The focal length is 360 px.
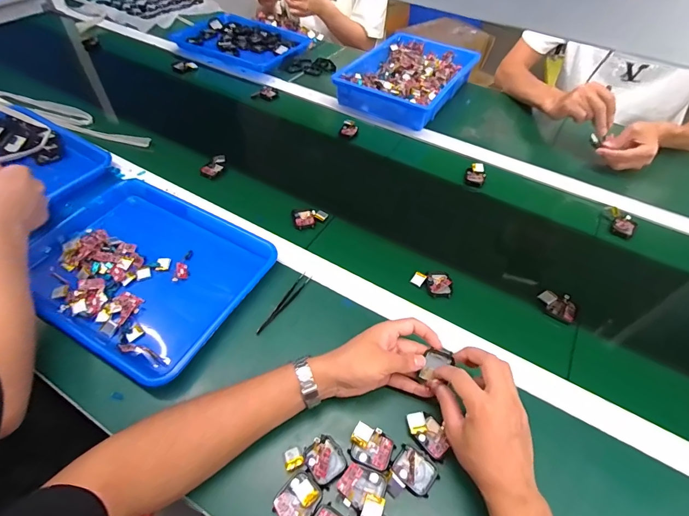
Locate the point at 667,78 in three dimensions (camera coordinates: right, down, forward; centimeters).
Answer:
(70.4, -39.1, 79.6)

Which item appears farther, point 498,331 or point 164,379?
point 498,331

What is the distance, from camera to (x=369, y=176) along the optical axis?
810mm

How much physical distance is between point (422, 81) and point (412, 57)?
96 mm

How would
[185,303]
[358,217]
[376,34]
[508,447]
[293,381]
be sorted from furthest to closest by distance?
[376,34], [358,217], [185,303], [293,381], [508,447]

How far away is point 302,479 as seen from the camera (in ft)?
1.25

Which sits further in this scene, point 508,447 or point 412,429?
point 412,429

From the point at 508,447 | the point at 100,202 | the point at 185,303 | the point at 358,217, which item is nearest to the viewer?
the point at 508,447

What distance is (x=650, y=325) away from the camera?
803 millimetres

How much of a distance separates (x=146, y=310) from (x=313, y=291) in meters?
0.23

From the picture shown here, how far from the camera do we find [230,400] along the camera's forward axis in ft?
1.24

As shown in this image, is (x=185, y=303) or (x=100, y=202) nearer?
(x=185, y=303)

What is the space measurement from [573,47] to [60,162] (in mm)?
1137

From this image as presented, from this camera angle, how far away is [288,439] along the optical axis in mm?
410

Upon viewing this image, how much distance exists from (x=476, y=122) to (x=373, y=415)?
2.262 feet

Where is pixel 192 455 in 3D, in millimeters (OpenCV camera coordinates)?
(-147, 191, 352)

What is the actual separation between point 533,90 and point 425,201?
1.255 feet

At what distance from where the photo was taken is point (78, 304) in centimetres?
49.3

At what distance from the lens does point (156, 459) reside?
33.7cm

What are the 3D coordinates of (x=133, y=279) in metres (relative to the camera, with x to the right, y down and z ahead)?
(-0.304, 0.031, 0.526)

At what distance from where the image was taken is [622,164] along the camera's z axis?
711mm

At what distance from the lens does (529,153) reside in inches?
31.43
